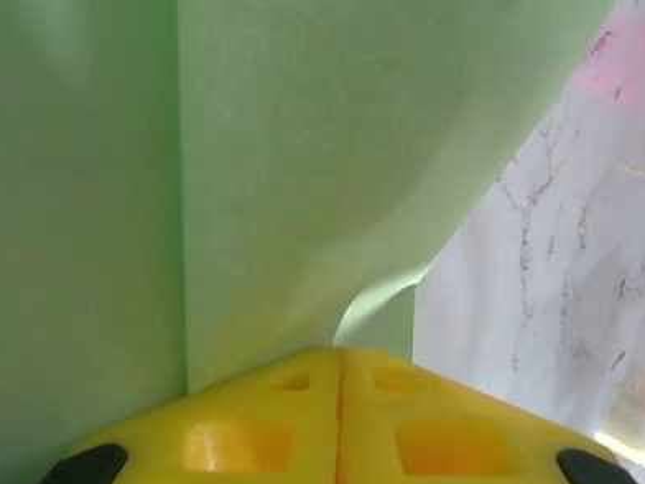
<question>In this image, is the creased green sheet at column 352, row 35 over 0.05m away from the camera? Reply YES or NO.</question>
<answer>YES</answer>
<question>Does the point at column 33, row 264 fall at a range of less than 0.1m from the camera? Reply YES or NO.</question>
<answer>YES</answer>
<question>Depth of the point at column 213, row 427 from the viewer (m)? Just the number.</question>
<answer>0.071</answer>
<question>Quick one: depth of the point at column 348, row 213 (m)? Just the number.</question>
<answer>0.096</answer>
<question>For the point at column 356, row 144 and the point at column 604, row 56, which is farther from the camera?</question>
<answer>point at column 604, row 56</answer>
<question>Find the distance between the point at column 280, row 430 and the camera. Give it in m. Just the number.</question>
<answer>0.071</answer>
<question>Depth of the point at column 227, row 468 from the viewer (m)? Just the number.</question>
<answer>0.074</answer>
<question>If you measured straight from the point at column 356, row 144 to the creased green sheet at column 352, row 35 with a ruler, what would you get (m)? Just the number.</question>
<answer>0.016</answer>
